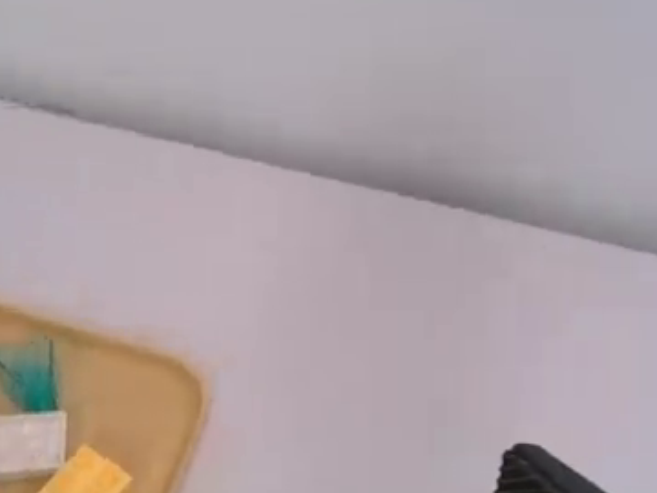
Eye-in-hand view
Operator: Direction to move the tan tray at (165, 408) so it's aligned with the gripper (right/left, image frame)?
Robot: right
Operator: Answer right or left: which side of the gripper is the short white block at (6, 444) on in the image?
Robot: left
